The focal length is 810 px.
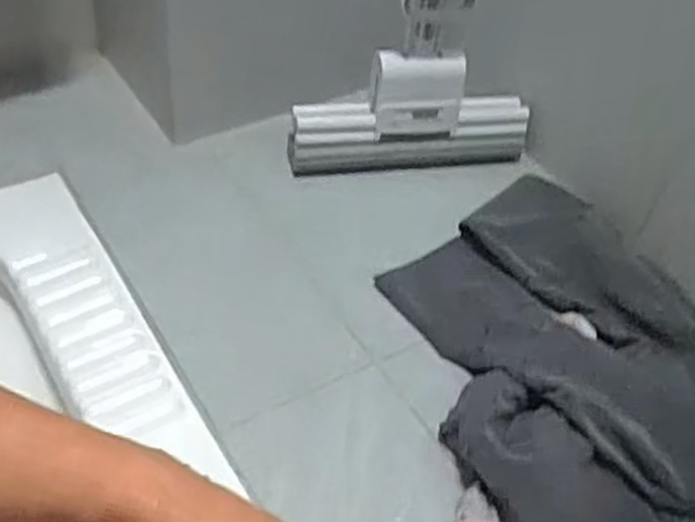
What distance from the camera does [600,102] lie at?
120.9cm

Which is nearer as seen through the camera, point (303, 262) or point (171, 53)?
point (303, 262)

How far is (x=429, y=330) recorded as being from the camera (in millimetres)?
940

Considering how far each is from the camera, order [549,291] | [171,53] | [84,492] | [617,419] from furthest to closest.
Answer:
[171,53] > [549,291] > [617,419] > [84,492]

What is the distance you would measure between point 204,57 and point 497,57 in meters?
0.51

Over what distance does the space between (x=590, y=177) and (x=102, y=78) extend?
749mm

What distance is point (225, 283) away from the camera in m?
1.02

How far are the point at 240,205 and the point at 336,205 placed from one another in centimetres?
13.7

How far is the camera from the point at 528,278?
994 millimetres

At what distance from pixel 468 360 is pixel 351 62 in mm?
641

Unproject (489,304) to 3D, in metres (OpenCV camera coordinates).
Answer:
(0.166, 0.053, 0.963)

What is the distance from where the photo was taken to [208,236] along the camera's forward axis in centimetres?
108.6

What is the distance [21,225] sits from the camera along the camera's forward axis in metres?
1.01

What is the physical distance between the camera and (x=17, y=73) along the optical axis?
120.3 cm

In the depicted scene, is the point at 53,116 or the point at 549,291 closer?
the point at 549,291

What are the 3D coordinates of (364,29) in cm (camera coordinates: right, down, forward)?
(2.4, -35.3, 127.0)

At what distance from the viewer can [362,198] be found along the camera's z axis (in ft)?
3.60

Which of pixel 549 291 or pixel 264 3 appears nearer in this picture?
pixel 549 291

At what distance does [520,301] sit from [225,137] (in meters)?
0.49

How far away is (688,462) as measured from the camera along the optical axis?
2.617ft

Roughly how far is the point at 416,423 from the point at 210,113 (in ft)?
2.86

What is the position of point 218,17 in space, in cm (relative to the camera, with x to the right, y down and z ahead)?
(-20.4, -38.0, 129.1)

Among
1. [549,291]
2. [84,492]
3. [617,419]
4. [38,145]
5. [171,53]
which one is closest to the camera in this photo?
[84,492]
